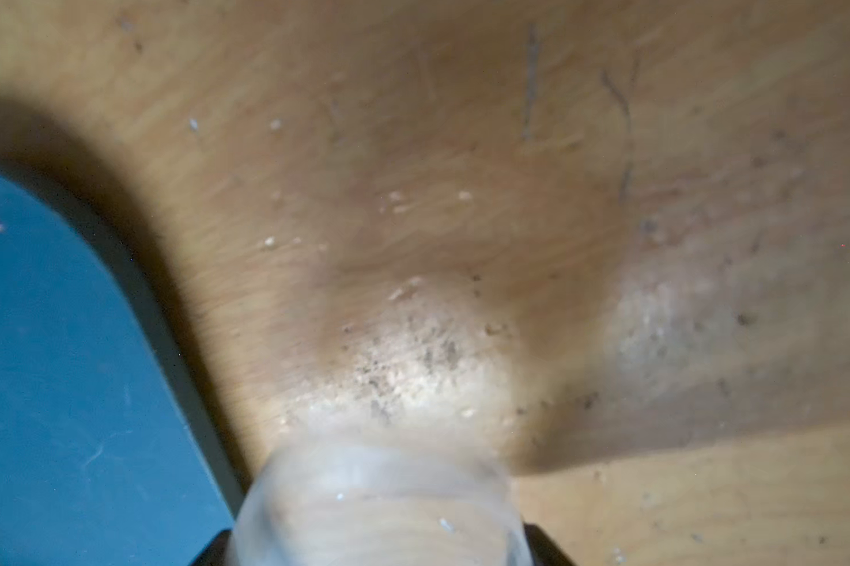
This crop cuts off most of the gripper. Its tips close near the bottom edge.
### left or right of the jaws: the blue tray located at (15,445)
left

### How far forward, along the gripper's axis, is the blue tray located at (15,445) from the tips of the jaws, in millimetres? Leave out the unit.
62

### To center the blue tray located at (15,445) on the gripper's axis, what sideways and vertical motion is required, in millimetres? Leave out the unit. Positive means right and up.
(-152, -26)

